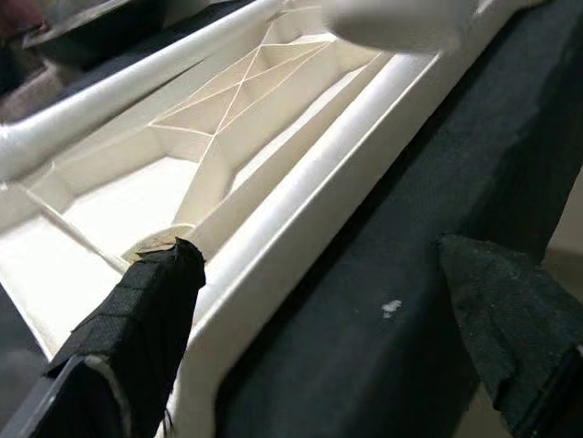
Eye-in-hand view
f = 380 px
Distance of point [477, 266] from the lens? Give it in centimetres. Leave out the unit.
8.3
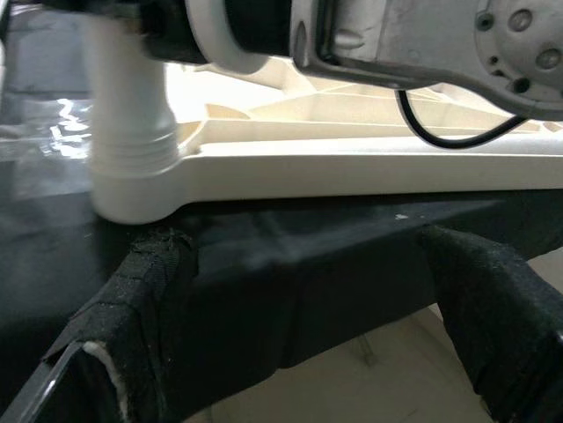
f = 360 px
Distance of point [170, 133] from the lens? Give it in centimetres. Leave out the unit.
19.4
